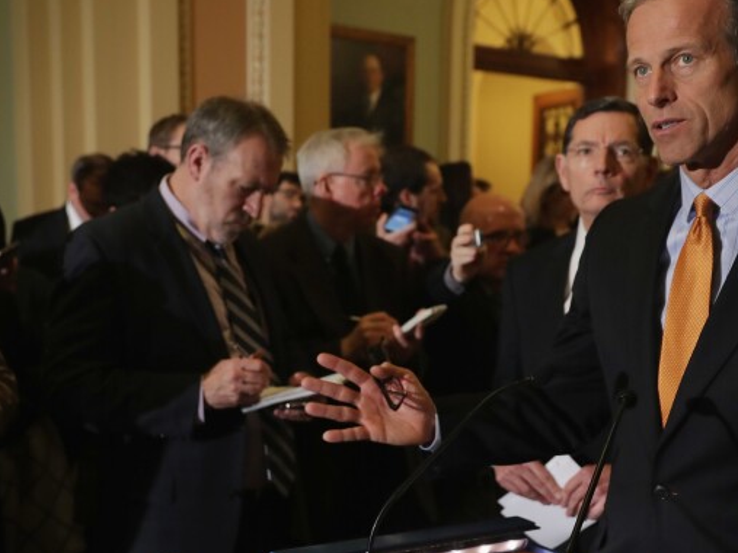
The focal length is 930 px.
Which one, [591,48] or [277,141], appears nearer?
[277,141]

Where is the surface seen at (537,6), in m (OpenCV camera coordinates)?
(1.61, -2.57, 8.90)

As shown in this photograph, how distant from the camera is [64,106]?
5.27 m

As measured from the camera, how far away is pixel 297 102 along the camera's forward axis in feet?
16.8

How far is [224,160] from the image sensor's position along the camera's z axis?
2216 millimetres

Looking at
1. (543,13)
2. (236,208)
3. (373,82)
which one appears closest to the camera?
(236,208)

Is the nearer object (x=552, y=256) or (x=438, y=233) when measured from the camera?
(x=552, y=256)

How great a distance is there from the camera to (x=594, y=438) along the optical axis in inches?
66.7

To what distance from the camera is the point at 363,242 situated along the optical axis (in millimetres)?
3154

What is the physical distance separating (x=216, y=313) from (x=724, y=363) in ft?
4.28

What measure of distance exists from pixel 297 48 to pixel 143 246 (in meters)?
3.16

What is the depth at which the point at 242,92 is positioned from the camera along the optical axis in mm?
4973

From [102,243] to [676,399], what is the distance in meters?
1.37

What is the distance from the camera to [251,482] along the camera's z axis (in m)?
2.26

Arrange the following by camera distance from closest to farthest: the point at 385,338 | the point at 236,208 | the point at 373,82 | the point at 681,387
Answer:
the point at 681,387
the point at 236,208
the point at 385,338
the point at 373,82

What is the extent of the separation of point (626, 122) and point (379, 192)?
100 centimetres

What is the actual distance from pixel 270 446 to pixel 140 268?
0.54 metres

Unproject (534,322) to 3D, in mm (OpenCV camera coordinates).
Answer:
(416, 115, 2310)

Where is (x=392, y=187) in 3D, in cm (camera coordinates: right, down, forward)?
(10, -36, 377)

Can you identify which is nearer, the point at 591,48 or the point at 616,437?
the point at 616,437

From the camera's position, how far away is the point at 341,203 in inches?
120

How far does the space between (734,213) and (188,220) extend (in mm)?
1359

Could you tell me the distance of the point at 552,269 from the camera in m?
2.33
